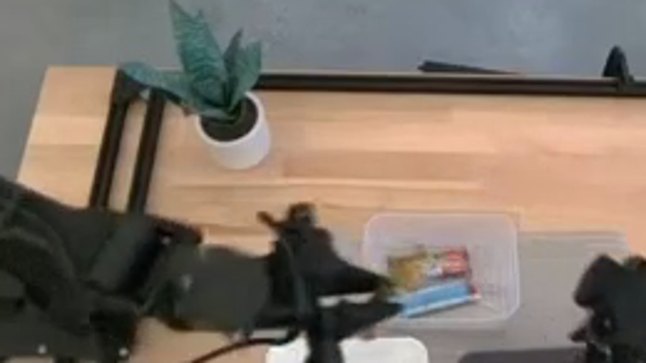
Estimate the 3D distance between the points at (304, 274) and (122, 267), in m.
0.144
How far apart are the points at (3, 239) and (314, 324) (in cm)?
36.6
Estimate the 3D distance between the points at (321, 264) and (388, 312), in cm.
11.5
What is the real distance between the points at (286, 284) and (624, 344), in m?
0.326
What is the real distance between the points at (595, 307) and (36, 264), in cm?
59.6
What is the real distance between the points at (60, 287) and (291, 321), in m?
0.360
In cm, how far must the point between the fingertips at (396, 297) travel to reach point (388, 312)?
2.3
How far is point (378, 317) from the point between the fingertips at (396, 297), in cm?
3.0
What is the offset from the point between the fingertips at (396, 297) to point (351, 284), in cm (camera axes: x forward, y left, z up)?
-0.8, 4.2, 1.3
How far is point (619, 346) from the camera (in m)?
0.762
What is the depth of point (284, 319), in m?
0.685
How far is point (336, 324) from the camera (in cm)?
68.7
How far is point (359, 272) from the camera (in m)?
0.741
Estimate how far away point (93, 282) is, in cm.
63.0
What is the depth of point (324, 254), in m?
0.654
